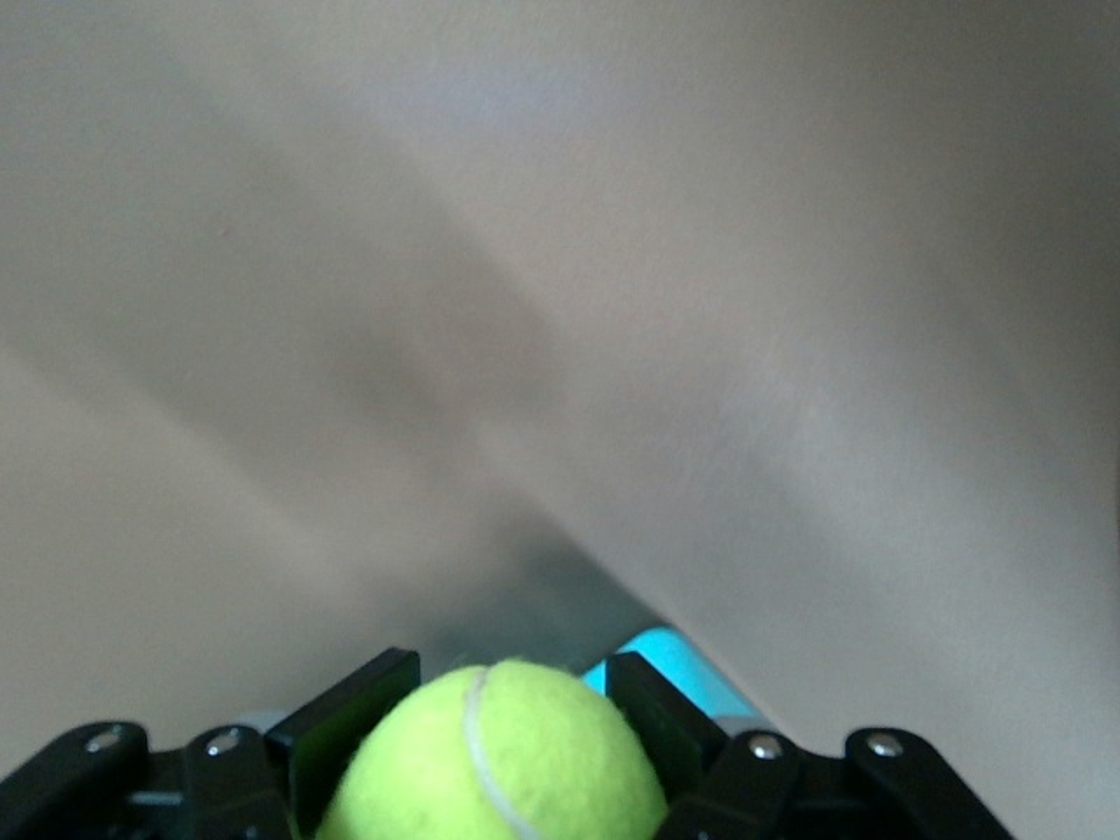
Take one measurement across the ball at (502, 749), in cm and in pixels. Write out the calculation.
Real size ≈ 4.9 cm
Opposite edges: (359, 749), (643, 749)
Apparent size = 643 − 359 = 284 px
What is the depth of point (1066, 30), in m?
0.197
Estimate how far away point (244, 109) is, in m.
0.184
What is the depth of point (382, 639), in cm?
24.6
